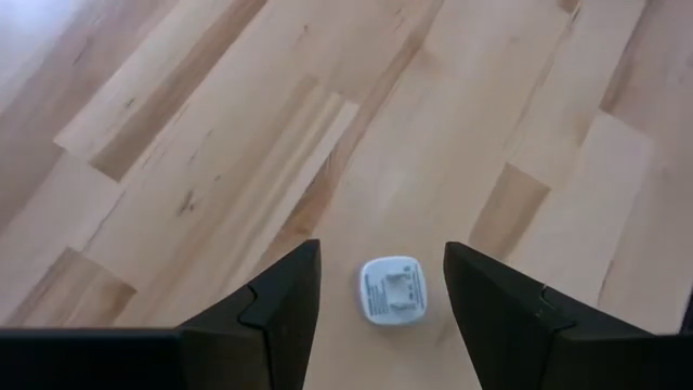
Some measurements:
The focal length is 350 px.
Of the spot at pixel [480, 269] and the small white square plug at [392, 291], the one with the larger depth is the small white square plug at [392, 291].
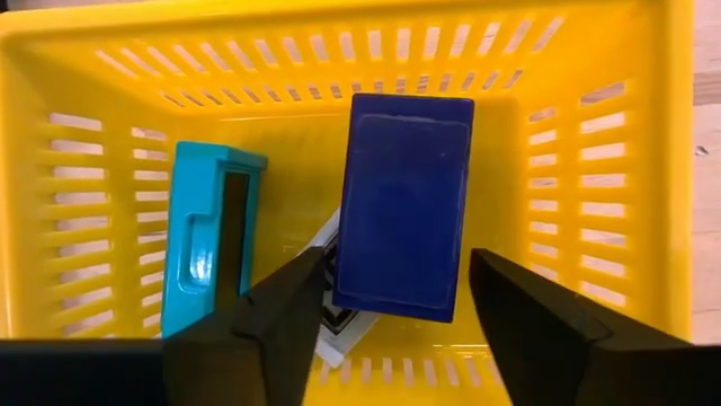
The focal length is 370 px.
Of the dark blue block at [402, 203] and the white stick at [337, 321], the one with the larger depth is the white stick.
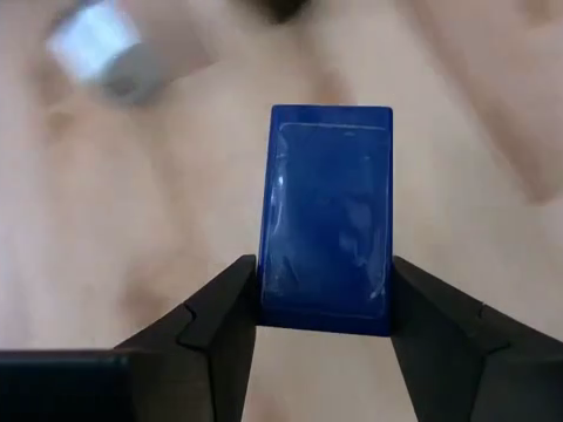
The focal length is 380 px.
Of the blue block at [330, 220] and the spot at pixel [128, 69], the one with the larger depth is the spot at pixel [128, 69].
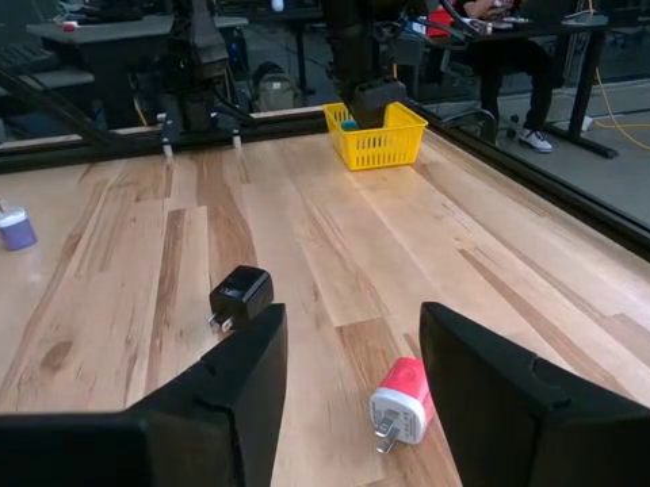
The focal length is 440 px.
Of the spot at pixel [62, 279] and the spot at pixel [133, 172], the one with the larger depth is the spot at pixel [133, 172].
